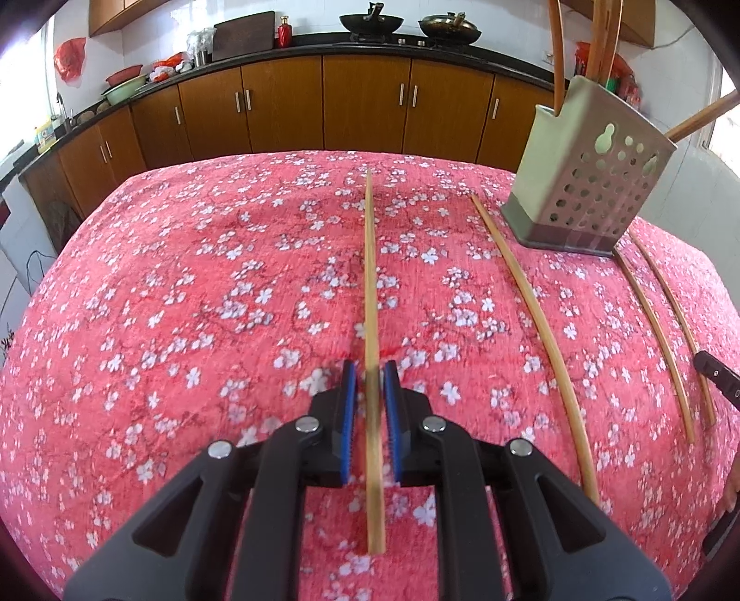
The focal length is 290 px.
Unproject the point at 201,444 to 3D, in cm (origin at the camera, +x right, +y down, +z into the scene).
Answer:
(-7.5, 6.4, 10.0)

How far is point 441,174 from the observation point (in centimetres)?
26.0

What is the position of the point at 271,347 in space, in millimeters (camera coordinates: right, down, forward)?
(-48, 23, 135)

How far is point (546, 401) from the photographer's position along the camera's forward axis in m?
0.121

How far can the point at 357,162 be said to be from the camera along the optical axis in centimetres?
26.7

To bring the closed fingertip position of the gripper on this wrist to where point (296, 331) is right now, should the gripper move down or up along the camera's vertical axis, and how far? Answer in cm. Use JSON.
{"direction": "up", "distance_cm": 2.0}

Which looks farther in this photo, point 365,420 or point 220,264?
point 220,264

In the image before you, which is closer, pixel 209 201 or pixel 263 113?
pixel 209 201

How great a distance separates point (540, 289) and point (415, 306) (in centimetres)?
9.4

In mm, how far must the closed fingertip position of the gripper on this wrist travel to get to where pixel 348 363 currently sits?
19

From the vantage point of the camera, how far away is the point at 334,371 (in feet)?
0.422

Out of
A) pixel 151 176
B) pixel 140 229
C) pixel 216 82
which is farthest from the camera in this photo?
pixel 216 82

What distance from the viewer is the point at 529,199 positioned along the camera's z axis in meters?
0.187

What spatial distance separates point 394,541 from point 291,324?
0.115 m

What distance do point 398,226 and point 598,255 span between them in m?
0.203

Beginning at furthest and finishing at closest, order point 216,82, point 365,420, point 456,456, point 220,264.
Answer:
point 216,82 > point 220,264 > point 365,420 > point 456,456

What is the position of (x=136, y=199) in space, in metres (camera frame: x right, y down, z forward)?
(-0.268, -0.119, 0.230)

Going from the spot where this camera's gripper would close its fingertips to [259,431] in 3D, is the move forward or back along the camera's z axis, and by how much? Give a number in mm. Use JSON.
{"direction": "back", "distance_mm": 22}

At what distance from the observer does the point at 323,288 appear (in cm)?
16.0

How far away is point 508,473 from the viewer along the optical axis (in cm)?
5.8

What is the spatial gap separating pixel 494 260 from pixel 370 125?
4.063 ft

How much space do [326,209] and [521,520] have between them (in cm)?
21.5

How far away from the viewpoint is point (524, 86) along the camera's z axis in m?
0.874

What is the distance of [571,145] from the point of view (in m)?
0.128

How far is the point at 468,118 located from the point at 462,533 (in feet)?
4.705

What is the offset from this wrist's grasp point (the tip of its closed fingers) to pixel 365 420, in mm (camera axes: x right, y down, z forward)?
(-1, 16, -15)

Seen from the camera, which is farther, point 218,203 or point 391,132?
point 391,132
